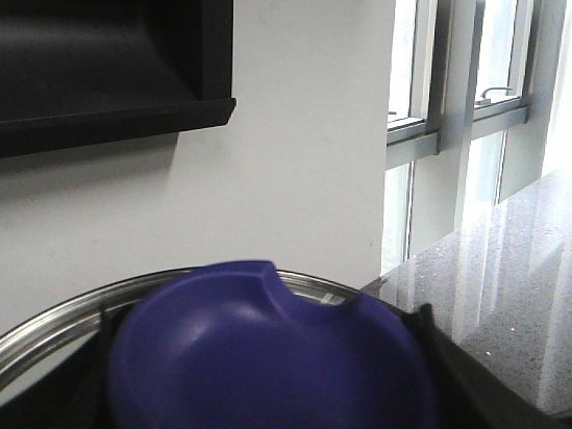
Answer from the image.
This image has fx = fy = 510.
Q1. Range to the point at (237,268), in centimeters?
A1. about 11 cm

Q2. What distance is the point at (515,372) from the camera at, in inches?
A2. about 24 in

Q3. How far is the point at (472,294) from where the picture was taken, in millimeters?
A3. about 788 mm

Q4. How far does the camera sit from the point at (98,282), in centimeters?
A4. about 45 cm

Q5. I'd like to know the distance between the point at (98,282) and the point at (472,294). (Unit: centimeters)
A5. about 56 cm

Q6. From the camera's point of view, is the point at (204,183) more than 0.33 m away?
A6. yes

